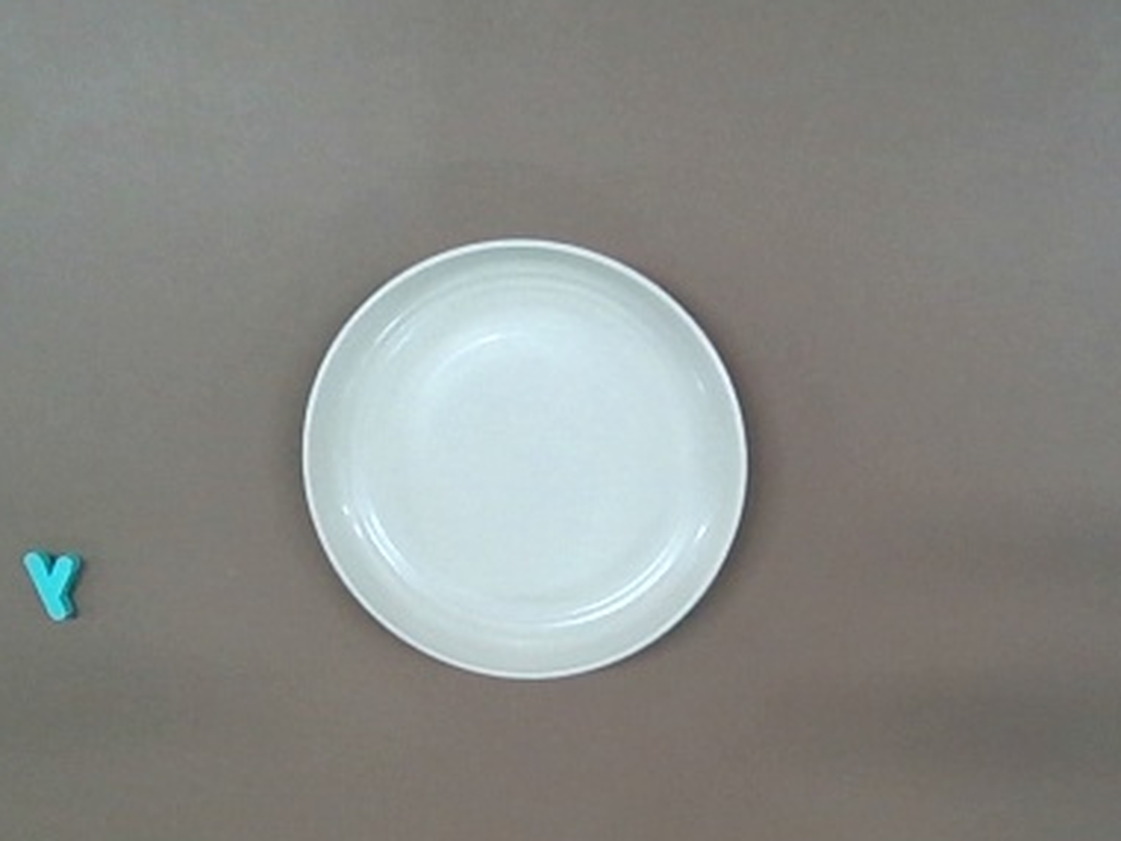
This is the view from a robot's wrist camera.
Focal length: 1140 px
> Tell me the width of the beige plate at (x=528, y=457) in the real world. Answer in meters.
Something like 0.200 meters.
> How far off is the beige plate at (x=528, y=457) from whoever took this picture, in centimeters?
About 52.9 centimeters from the camera.
